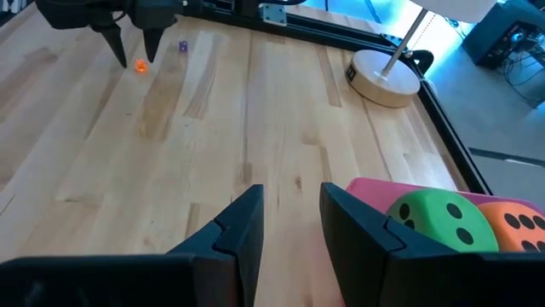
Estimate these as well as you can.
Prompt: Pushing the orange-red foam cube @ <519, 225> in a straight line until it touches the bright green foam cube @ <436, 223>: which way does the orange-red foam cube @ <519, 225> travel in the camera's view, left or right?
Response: left

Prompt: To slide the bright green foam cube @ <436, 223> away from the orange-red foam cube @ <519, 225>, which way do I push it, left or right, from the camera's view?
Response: left

